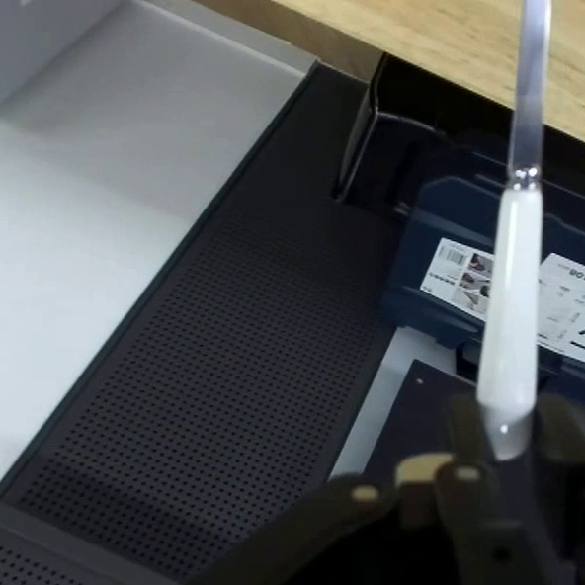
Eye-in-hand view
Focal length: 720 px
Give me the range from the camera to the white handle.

6 in.

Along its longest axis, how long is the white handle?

2 in.

